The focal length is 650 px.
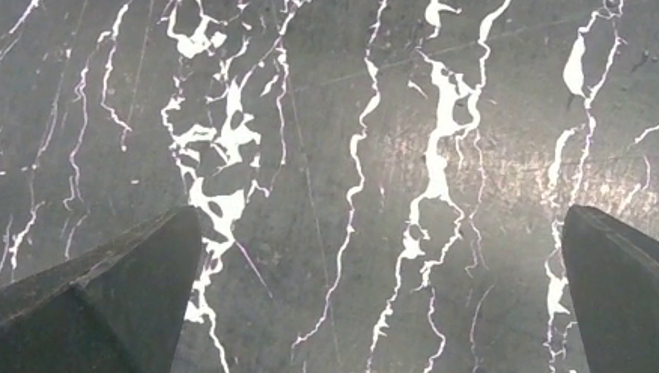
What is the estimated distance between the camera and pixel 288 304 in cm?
30.4

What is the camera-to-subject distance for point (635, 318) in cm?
10.3

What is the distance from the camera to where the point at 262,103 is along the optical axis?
1.028ft

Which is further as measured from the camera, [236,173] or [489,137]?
[236,173]

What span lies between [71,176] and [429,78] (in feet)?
0.594

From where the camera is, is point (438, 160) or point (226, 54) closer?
point (438, 160)

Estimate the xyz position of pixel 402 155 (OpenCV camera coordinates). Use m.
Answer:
(0.034, -0.014, 0.297)

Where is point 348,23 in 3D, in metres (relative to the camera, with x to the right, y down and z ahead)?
(0.009, -0.078, 0.307)

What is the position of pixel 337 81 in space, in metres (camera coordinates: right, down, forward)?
(0.004, -0.049, 0.306)

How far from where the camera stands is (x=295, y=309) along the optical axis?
11.92 inches

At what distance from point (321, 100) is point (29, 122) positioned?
0.150m

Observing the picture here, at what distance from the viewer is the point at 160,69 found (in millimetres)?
326

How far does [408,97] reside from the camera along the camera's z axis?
298mm

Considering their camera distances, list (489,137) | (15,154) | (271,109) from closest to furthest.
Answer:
(489,137), (271,109), (15,154)

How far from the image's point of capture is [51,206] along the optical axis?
33.2 cm

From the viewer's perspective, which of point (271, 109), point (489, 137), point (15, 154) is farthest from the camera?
point (15, 154)

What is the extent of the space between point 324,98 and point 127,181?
0.341ft

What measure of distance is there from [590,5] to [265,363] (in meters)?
0.220

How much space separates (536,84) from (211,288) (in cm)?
17.6

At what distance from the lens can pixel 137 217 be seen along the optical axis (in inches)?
12.68

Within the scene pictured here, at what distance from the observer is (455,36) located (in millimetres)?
295

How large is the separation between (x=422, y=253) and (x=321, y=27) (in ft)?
0.382
